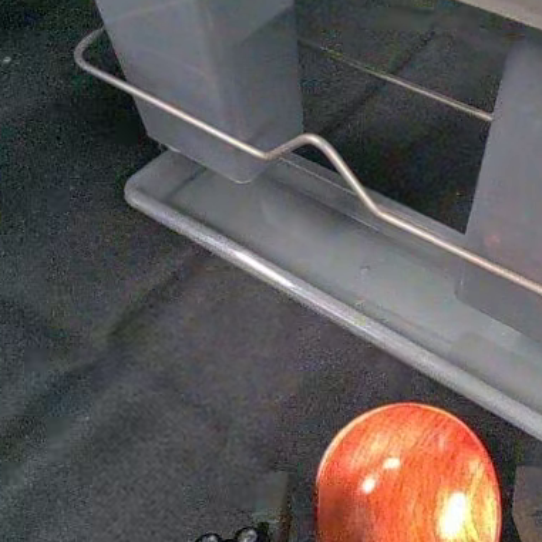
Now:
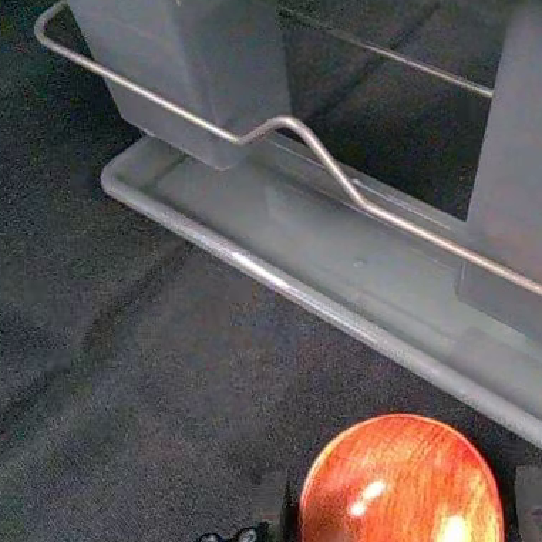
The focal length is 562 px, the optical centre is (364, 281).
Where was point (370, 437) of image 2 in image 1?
[379, 424]
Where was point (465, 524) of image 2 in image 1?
[466, 502]
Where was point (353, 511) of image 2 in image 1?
[364, 490]
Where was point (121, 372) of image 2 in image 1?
[144, 368]
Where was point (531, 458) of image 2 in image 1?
[526, 448]
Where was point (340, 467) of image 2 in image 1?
[352, 451]
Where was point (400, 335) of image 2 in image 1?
[403, 334]
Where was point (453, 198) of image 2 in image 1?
[449, 212]
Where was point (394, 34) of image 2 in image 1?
[395, 61]
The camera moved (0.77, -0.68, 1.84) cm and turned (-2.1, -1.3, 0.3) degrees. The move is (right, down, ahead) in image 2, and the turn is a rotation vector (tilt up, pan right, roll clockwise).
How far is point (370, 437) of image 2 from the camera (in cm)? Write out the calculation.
Same point in image 1: (379, 424)
Lens distortion: small
Without the rotation = (379, 424) rotated by (2.1, 1.3, -0.3) degrees = (392, 402)
Parallax in y = 402 − 437 = -35 px
Pixels from centre = 402 − 281 = 121 px
Depth = (focal length × move down − pixels from centre × move ahead) ÷ parallax = (562 × (-0.68) − 121 × 1.84) ÷ (-35) = (-382.16 − 222.64) ÷ (-35) = -604.8 ÷ (-35) = 17.3 cm
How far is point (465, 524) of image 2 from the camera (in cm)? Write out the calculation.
Same point in image 1: (466, 502)
Lens distortion: small
Without the rotation = (466, 502) rotated by (2.1, 1.3, -0.3) degrees = (479, 479)
Parallax in y = 479 − 524 = -45 px
Pixels from centre = 479 − 281 = 198 px
Depth = (focal length × move down − pixels from centre × move ahead) ÷ parallax = (562 × (-0.68) − 198 × 1.84) ÷ (-45) = (-382.16 − 364.32) ÷ (-45) = -746.48 ÷ (-45) = 16.6 cm
